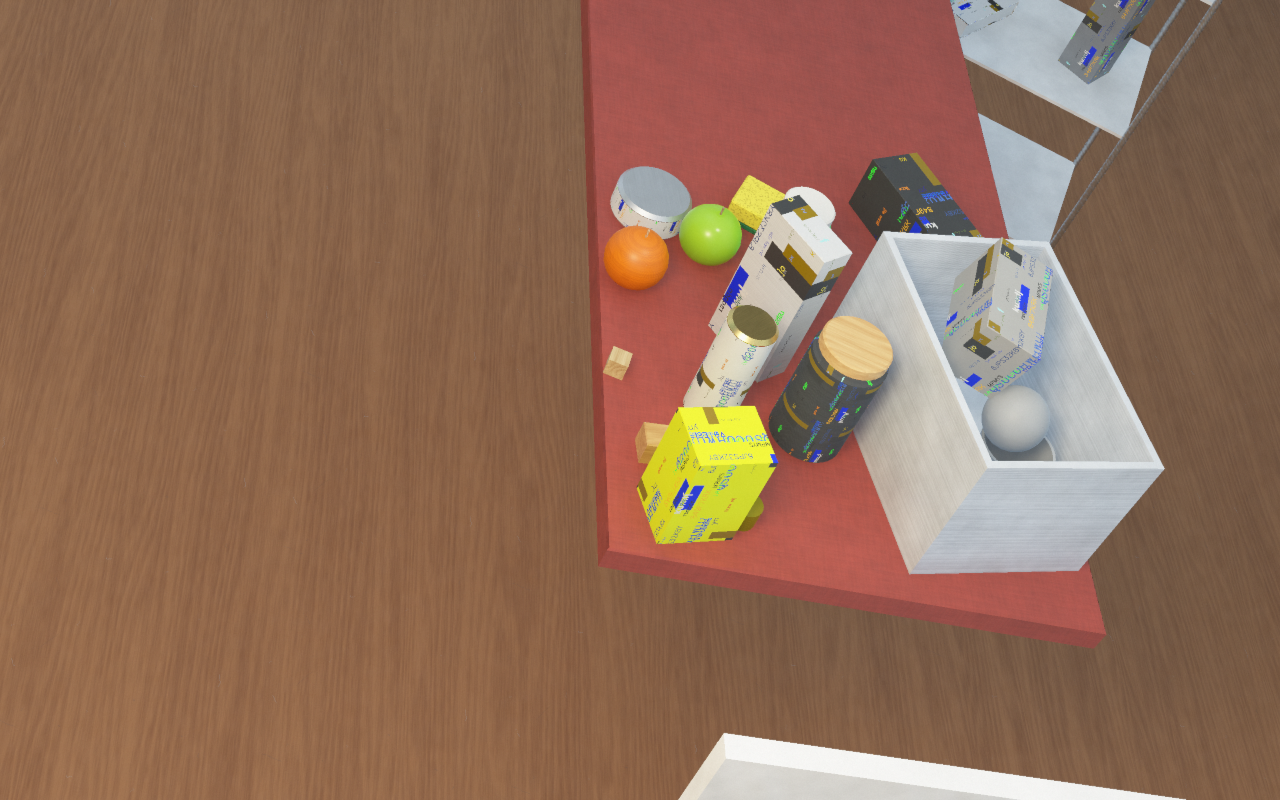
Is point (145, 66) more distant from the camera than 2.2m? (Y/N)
Y

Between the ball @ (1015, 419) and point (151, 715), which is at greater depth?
point (151, 715)

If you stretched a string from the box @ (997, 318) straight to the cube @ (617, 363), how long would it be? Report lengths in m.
0.37

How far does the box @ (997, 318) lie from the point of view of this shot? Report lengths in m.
1.78

